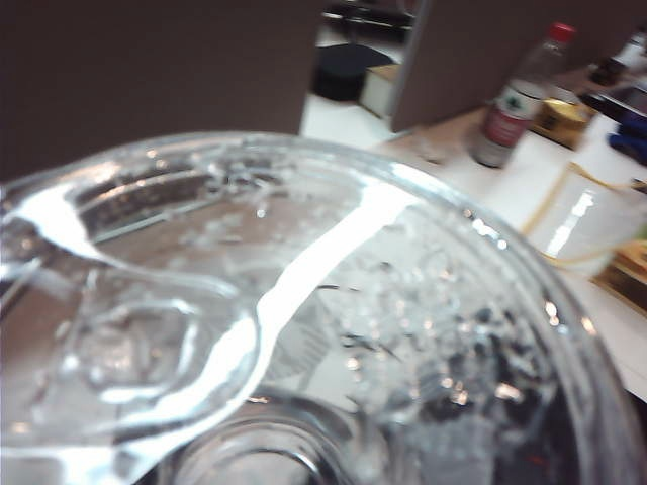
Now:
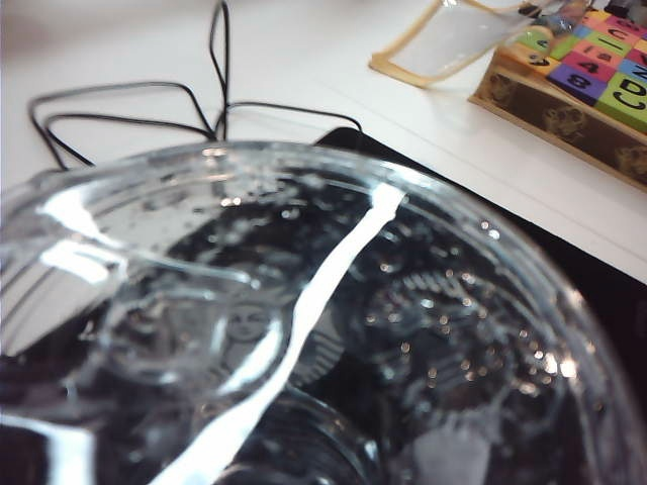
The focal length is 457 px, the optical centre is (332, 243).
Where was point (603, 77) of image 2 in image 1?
out of view
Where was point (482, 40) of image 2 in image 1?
[598, 217]
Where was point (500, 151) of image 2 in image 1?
[615, 329]
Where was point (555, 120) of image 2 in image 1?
out of view
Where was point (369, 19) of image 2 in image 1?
[506, 195]
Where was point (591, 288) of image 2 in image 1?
out of view
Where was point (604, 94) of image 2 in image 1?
out of view
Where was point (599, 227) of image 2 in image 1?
out of view
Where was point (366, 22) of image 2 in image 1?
[504, 199]
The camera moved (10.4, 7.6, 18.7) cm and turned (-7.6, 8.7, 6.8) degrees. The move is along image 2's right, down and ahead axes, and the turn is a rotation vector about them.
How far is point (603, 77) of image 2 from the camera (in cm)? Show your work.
Match in image 1: out of view, so can't triangulate
Depth ≈ 45.2 cm
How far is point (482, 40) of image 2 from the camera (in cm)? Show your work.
Match in image 1: (598, 217)
Lens distortion: small
Without the rotation = (598, 217) rotated by (7.6, -8.7, -6.8) degrees = (508, 133)
Parallax in y = 133 - 40 = 93 px
Pixels from centre = 133 - 243 = -110 px
Depth = (focal length × move down - pixels from centre × move ahead) / parallax = (457 × 7.6 - (-110) × 18.7) / 93 = (3473.2 - (-2057)) / 93 = 5530.2 / 93 = 59.5 cm
